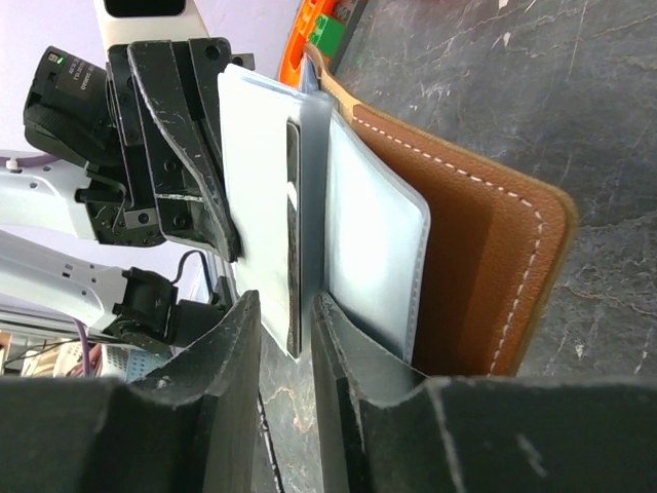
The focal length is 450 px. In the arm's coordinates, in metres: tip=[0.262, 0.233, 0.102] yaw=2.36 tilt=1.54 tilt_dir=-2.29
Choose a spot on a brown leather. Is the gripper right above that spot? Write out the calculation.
Brown leather: pixel (505, 218)
Going straight down, the gripper lands at: (287, 298)
Error right in the image ≈ 0.079 m
Error up in the image ≈ -0.020 m (as if seen from straight overhead; perspective puts the point's pixel above the landing spot)
Image right, in the arm's axes = (cos(yaw), sin(yaw)) = (cos(2.36), sin(2.36)) = (-0.710, 0.704)
Image up, in the arm's axes = (-sin(yaw), cos(yaw)) = (-0.704, -0.710)
Move = error right × image right + error up × image up = 0.079 × (-0.710, 0.704) + (-0.020) × (-0.704, -0.710) = (-0.042, 0.070) m
Goal = tip + move = (0.262, 0.233) + (-0.042, 0.070) = (0.220, 0.303) m
Distance to move = √((-0.042)² + 0.070²) = 0.082 m
Lined up (within 0.02 m)? 0.082 ≥ 0.02, so no
